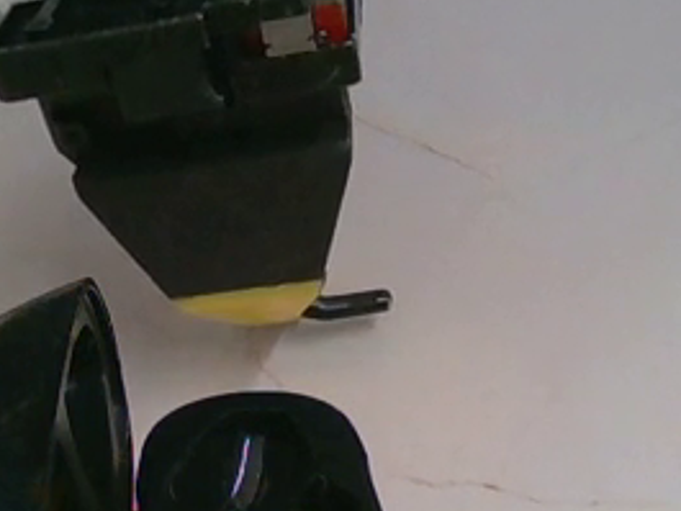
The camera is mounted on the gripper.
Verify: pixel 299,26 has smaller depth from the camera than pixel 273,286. yes
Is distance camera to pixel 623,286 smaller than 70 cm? yes
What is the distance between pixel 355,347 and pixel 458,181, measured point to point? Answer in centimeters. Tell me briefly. Straight line: 8.0 cm.
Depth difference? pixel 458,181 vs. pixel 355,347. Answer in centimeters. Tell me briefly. I'd say 5.5 cm.
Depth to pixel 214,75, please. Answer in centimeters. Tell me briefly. Pixel 214,75 sits about 19.0 cm away.
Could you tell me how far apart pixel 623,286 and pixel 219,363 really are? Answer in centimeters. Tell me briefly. I get 11.3 cm.
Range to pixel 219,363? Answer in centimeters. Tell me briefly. Roughly 27.3 cm.
